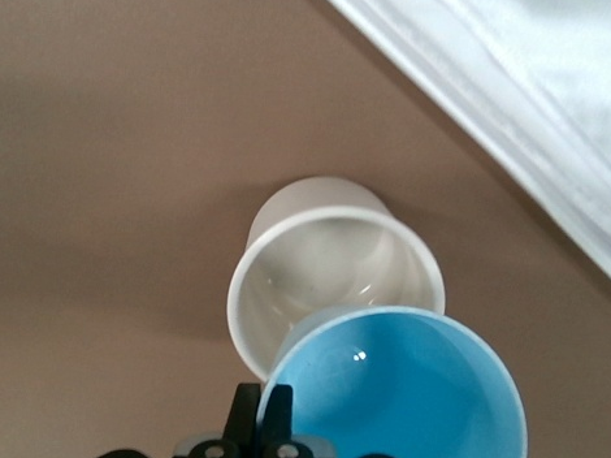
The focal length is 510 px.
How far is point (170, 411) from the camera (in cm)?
33.1
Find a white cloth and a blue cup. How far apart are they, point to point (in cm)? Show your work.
White cloth: at (555, 35), depth ≈ 26.1 cm
Blue cup: at (399, 381), depth ≈ 19.8 cm
Offset across the image ≈ 18.8 cm
Depth offset = 26.1 - 19.8 = 6.3 cm
Total distance = √(offset across the image² + depth offset²) = √(18.8² + 6.3²) = 19.8 cm
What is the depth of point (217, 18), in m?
0.26
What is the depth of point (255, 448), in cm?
13.1
